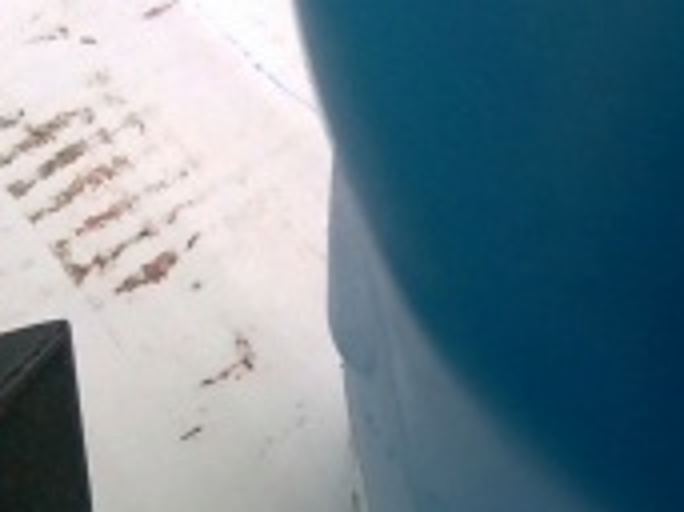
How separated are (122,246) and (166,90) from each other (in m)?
0.054

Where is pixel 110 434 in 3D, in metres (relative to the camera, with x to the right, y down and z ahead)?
(-0.050, 0.039, 0.190)

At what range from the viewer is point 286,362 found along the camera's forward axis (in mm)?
200

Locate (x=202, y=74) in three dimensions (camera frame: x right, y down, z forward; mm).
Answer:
(-39, -51, 254)

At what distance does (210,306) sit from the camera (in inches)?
8.21

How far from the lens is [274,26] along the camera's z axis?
0.266 m

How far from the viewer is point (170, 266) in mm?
216

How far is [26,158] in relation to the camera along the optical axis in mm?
236

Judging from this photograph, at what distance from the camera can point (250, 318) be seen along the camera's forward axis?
0.679ft

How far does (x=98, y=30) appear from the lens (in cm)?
26.4

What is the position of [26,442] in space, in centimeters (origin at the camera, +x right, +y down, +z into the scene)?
(-2.9, 1.7, 8.2)

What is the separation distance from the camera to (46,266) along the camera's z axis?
0.708 ft

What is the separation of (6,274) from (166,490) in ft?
0.230

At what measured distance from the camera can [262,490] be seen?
0.182 meters

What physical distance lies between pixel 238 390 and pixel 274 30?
0.119 meters
